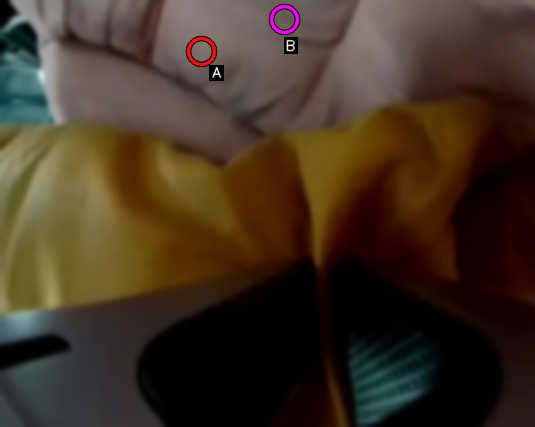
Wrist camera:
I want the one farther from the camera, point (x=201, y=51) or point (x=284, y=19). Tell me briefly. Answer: point (x=201, y=51)
